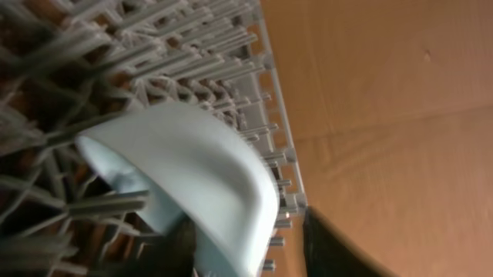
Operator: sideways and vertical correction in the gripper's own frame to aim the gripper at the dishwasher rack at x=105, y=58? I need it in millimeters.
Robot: left by 136, up by 41
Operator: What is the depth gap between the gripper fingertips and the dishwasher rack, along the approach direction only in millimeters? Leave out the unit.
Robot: 178
